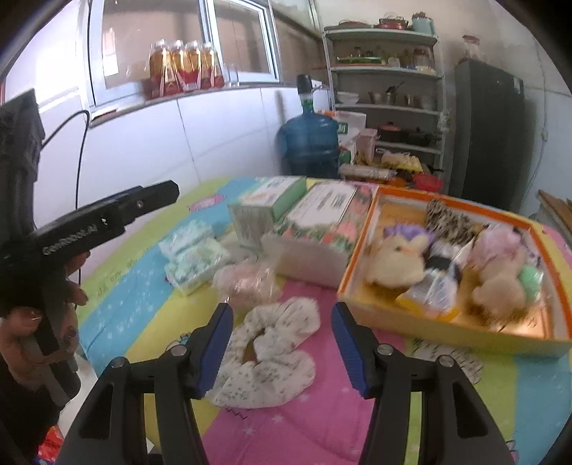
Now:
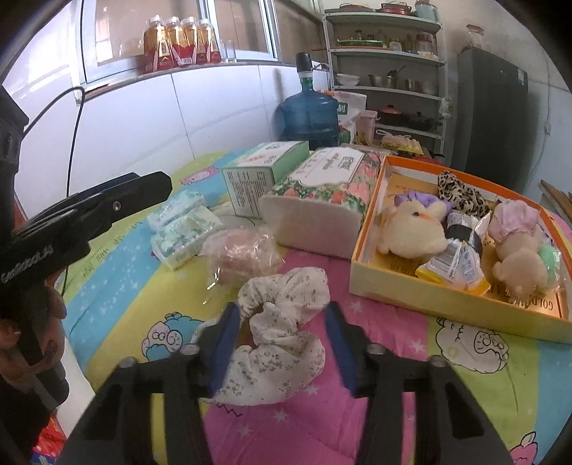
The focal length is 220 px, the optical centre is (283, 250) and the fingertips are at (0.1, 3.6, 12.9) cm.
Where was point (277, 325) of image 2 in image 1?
[276, 346]
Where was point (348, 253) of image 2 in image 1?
[336, 285]
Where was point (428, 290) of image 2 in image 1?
[403, 317]
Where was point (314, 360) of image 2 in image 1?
[305, 373]
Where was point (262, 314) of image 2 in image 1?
[264, 336]
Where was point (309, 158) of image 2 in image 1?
[306, 196]
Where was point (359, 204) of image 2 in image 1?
[346, 244]
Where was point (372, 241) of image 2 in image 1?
[361, 272]
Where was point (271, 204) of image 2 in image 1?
[271, 243]
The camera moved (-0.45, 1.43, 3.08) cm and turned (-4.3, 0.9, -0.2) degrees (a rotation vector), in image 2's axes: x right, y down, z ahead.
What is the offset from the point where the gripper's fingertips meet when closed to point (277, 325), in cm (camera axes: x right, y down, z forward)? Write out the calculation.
Same point in image 1: (276, 346)
Lens distortion: small
Corrected for the turn = (276, 346) rotated by (4.3, -0.9, 0.2) degrees = (272, 327)
Disparity in x = 272 − 277 = -5 px, too small to triangulate
Depth ≈ 12.1 cm
Right of the camera ≈ -0.3 cm
Down from the camera ≈ 4.3 cm
From the fingertips = (right, down, depth) − fingertips = (-0.3, 4.3, 12.1) − (0.1, 3.6, 12.9) = (-0.4, 0.7, -0.8) cm
Would closing now pinch that exact spot? yes
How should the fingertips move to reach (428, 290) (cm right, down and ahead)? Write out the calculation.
Same point in image 1: (403, 317)
Lens distortion: too large to triangulate
Depth ≈ 11.6 cm
Right of the camera ≈ 9.2 cm
Down from the camera ≈ 2.5 cm
From the fingertips = (right, down, depth) − fingertips = (9.2, 2.5, 11.6) − (0.1, 3.6, 12.9) = (9.1, -1.1, -1.3) cm
Would closing now pinch that exact spot? no
